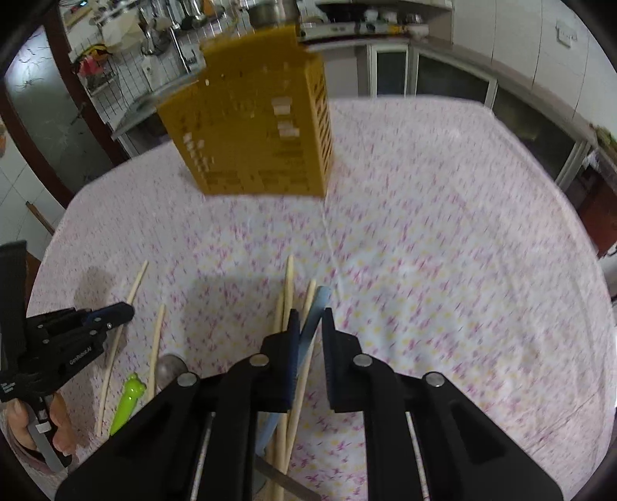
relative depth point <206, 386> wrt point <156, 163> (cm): -29
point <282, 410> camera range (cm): 6
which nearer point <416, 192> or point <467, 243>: point <467, 243>
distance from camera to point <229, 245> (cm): 22
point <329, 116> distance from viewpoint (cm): 22
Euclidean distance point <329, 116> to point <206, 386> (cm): 25
